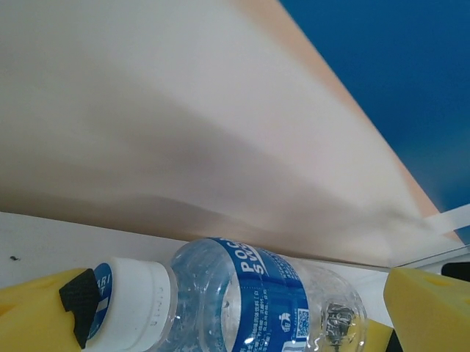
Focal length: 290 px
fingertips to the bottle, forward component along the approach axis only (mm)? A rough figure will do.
15 mm along the approach axis.

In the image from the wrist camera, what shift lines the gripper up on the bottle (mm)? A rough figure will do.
That's 5 mm to the left and 23 mm down.

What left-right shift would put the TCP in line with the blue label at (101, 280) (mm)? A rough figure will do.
Just about 48 mm to the left.

